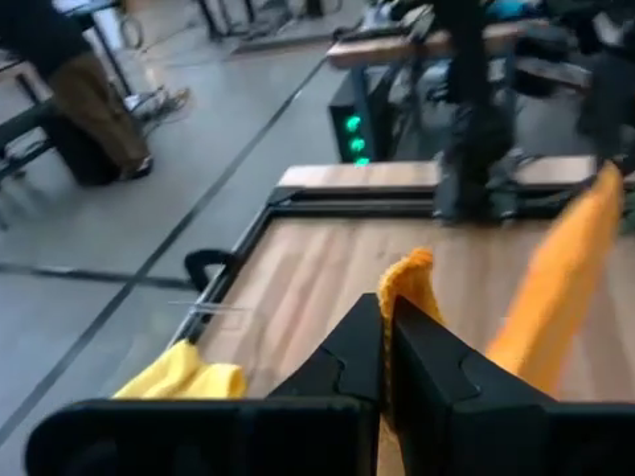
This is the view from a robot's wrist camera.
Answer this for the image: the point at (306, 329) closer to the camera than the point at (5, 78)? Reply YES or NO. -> YES
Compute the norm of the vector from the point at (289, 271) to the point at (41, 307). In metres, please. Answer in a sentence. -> The 3D distance between the point at (289, 271) and the point at (41, 307) comes to 2.06 m.
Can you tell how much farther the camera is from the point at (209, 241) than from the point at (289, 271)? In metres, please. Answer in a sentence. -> Relative to the camera, the point at (209, 241) is deeper than the point at (289, 271) by 1.65 m.
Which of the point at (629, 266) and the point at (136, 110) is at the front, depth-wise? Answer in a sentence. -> Measured from the camera, the closer of the point at (629, 266) and the point at (136, 110) is the point at (629, 266).
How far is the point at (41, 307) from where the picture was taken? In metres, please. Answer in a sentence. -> Along the camera's viewing axis, the point at (41, 307) is 2.24 m out.
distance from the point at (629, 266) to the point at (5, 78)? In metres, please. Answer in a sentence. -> The straight-line distance between the point at (629, 266) and the point at (5, 78) is 3.34 m.
